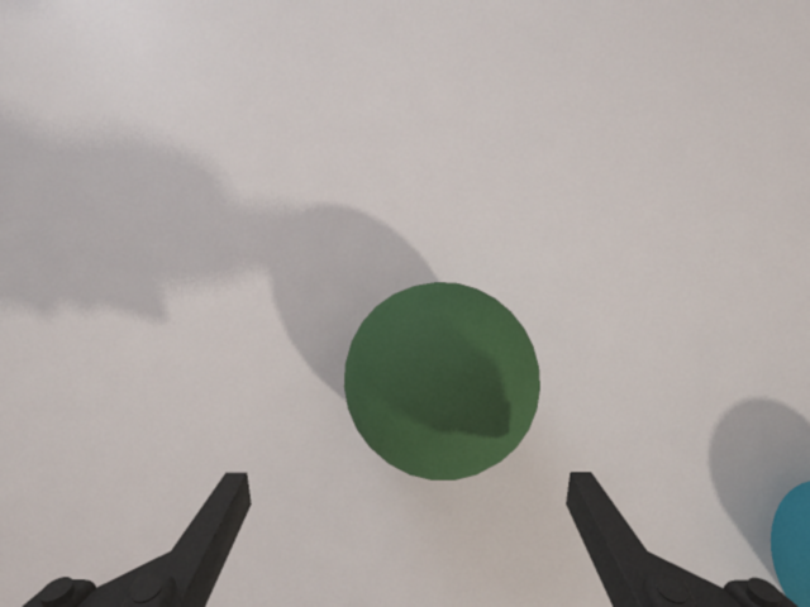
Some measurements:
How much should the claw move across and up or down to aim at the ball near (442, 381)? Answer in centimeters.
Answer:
0.9 centimeters to the right, then 1.8 centimeters up
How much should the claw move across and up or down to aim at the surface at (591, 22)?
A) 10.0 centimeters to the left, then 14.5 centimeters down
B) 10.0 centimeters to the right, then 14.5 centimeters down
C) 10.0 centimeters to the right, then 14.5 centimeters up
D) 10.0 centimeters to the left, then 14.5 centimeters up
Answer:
C) 10.0 centimeters to the right, then 14.5 centimeters up
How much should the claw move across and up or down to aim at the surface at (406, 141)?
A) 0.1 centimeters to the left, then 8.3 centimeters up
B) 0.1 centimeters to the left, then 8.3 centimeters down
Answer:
A) 0.1 centimeters to the left, then 8.3 centimeters up
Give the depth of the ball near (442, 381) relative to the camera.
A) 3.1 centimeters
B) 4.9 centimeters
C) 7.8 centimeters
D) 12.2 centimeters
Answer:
D) 12.2 centimeters
